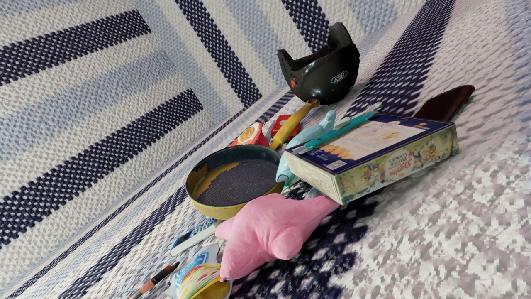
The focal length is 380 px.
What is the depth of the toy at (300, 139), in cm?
69.2
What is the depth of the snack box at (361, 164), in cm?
54.9
